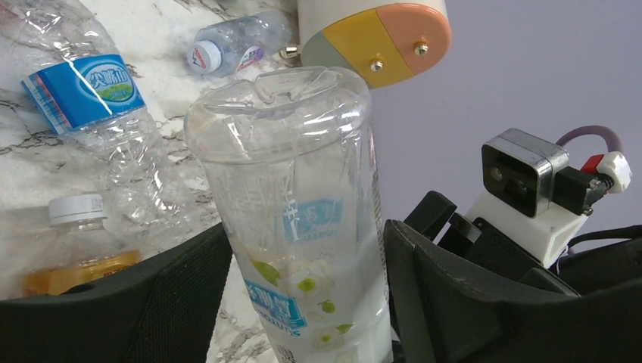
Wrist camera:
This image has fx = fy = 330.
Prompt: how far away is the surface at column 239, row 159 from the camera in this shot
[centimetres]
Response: It's roughly 9.7 centimetres from the lens.

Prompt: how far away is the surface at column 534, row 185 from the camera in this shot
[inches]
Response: It's about 7.1 inches away.

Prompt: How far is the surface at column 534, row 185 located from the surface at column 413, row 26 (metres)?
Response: Roughly 0.367 metres.

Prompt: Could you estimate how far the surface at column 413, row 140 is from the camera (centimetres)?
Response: Roughly 78.3 centimetres.

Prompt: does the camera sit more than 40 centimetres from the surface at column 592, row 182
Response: no

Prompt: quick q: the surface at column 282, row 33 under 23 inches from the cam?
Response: yes

